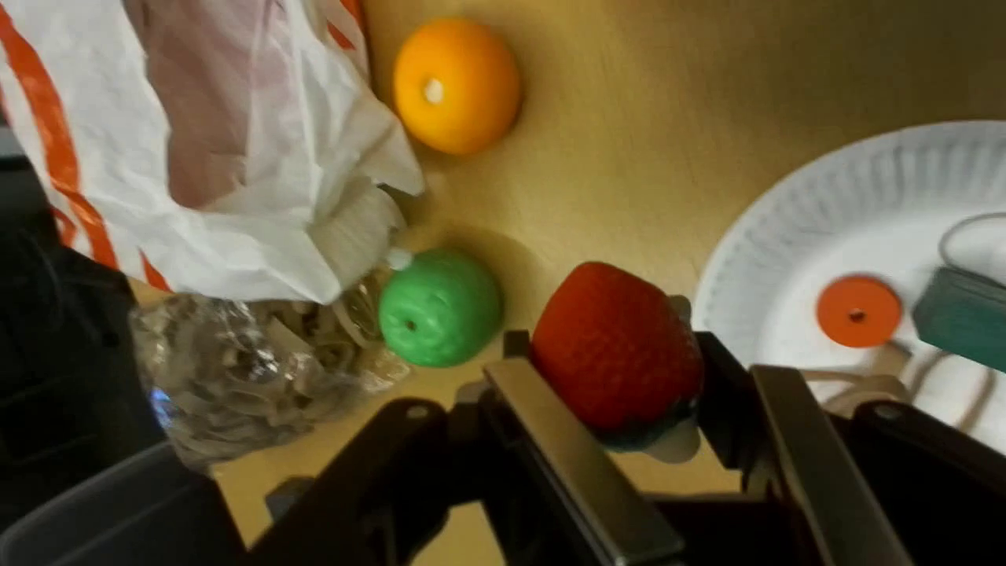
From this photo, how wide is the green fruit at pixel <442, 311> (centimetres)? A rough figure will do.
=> about 8 centimetres
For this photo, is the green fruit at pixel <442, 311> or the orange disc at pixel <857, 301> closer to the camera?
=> the orange disc
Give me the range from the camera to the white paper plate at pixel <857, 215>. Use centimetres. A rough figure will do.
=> about 29 centimetres
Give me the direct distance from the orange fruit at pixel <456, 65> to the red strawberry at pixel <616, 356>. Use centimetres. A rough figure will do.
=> about 24 centimetres
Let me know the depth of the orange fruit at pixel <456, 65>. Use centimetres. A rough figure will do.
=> about 31 centimetres
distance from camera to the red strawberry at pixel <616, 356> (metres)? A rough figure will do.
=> about 0.13 metres
